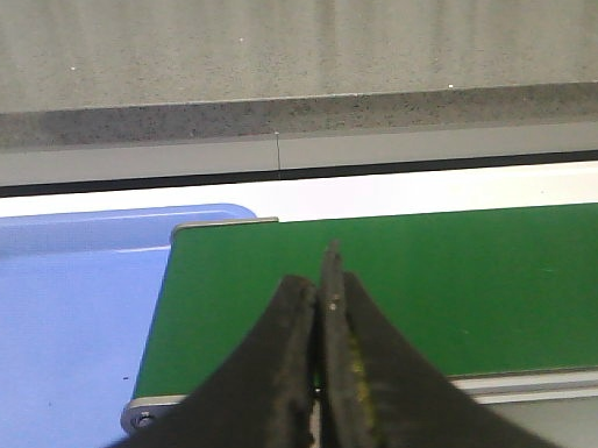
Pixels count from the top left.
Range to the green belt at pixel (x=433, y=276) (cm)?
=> About 37.3 cm from the camera.
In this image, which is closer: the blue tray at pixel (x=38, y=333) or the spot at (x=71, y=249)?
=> The blue tray at pixel (x=38, y=333) sits closer.
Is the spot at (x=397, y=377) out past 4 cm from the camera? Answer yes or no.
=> Yes
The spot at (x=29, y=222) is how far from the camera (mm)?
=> About 503 mm from the camera.
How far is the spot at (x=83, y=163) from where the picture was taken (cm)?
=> 58.5 cm from the camera.
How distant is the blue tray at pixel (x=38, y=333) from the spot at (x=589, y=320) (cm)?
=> About 37.7 cm, straight-line.
